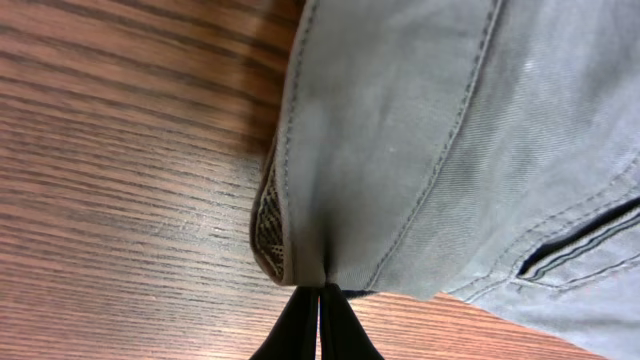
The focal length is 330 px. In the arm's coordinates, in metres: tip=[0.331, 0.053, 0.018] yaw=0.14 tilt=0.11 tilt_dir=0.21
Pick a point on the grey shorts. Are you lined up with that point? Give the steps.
Grey shorts: pixel (420, 150)
Spot straight below the gripper: (313, 260)
Offset right in the picture: about 0.037 m
Offset up in the picture: about 0.034 m
Picture right, in the arm's axes = (cos(yaw), sin(yaw)) = (cos(0.14), sin(0.14)) = (0.990, 0.140)
Picture up, in the arm's axes = (-sin(yaw), cos(yaw)) = (-0.140, 0.990)
Move = offset right * picture right + offset up * picture up = 0.037 * (0.990, 0.140) + 0.034 * (-0.140, 0.990) = (0.032, 0.039) m
Target = tip + move = (0.331, 0.053) + (0.032, 0.039) = (0.363, 0.092) m
Distance to move = sqrt(0.032^2 + 0.039^2) = 0.050 m
Lined up (within 0.02 m)? 0.050 >= 0.02, so no
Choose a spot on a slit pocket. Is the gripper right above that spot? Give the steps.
Slit pocket: pixel (580, 240)
Spot straight below the gripper: (313, 260)
Offset right in the picture: about 0.116 m
Offset up in the picture: about -0.010 m (as if seen from straight overhead; perspective puts the point's pixel above the landing spot)
Picture right, in the arm's axes = (cos(yaw), sin(yaw)) = (cos(0.14), sin(0.14)) = (0.990, 0.140)
Picture up, in the arm's axes = (-sin(yaw), cos(yaw)) = (-0.140, 0.990)
Move = offset right * picture right + offset up * picture up = 0.116 * (0.990, 0.140) + (-0.010) * (-0.140, 0.990) = (0.116, 0.006) m
Target = tip + move = (0.331, 0.053) + (0.116, 0.006) = (0.447, 0.059) m
Distance to move = sqrt(0.116^2 + 0.006^2) = 0.116 m
Lined up (within 0.02 m)? 0.116 >= 0.02, so no
